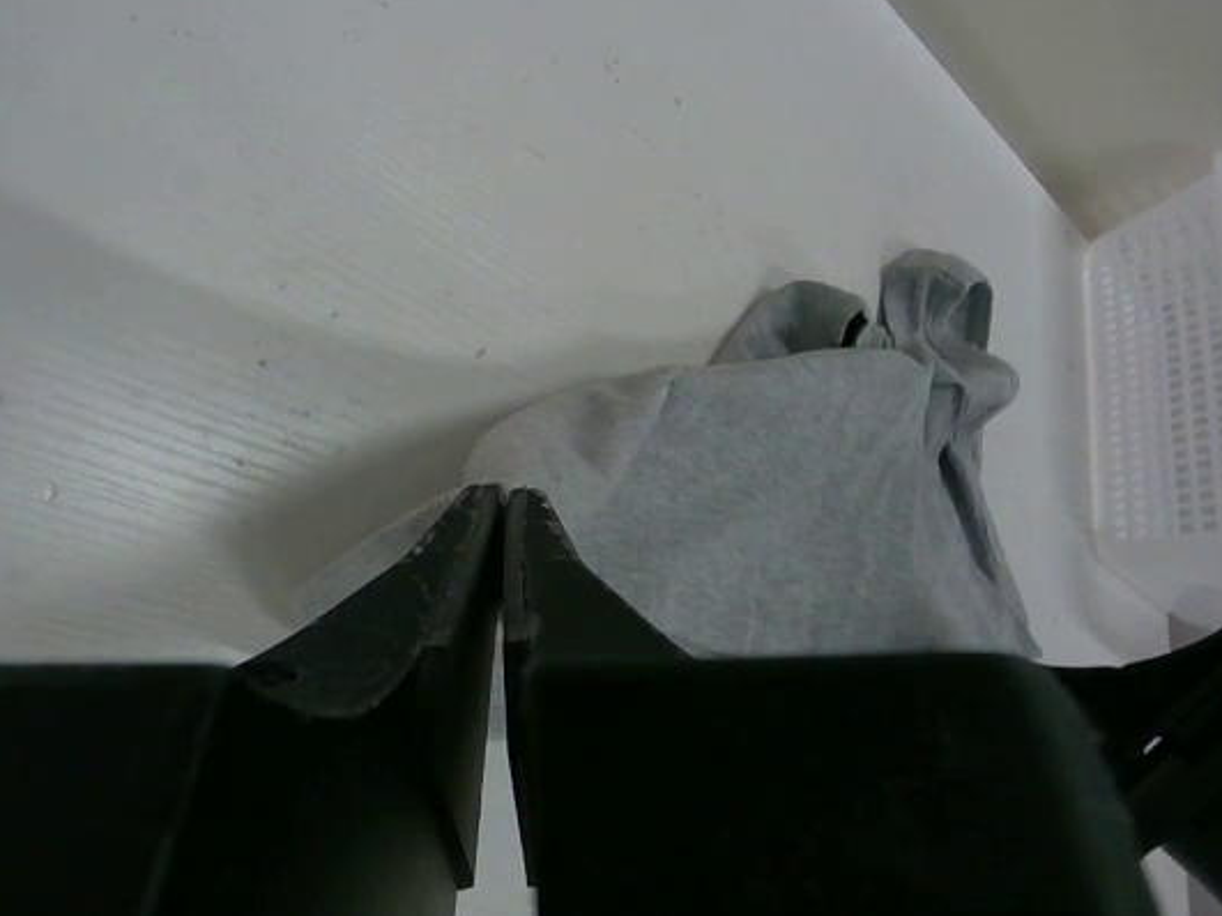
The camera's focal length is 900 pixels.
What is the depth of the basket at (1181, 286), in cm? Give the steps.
True size ~ 32.0 cm
Opposite edges: (1182, 194), (1182, 615)
Size in pixels = 615 - 194 = 421 px
Depth = focal length * true size / size in pixels = 900 * 32.0 / 421 = 68.4 cm
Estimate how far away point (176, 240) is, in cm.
24.4
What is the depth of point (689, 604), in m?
0.35
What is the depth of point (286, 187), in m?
0.27
